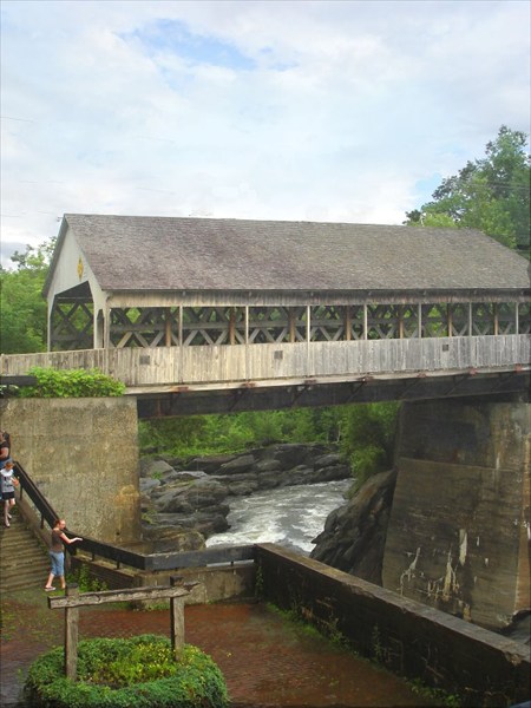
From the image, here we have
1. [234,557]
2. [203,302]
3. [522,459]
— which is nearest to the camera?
[234,557]

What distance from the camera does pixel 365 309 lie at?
21594 mm

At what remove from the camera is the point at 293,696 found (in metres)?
9.13

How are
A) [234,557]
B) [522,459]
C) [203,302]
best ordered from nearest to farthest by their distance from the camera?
1. [234,557]
2. [203,302]
3. [522,459]

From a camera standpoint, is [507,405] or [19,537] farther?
[507,405]

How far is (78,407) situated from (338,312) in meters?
12.7

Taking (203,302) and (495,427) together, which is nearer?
(203,302)

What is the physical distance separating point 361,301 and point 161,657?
549 inches

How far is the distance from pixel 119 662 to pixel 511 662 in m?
4.13

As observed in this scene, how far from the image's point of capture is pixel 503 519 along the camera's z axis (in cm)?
2228

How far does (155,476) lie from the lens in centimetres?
4031

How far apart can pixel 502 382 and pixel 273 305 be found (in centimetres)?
924

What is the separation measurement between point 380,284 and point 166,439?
1014 inches

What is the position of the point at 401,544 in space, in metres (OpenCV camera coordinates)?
(4.26, 5.96, 24.64)

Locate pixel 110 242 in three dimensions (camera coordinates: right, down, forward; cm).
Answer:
(-383, -275, 1942)

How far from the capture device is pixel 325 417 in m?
49.6

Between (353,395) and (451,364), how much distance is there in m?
3.19

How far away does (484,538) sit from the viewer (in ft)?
74.1

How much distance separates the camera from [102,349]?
17.2 meters

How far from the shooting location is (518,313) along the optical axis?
26.8 meters

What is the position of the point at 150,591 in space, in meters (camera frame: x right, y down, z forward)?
(-1.30, 2.69, 8.92)

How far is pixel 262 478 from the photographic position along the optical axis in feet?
131

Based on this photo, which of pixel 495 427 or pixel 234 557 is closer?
pixel 234 557
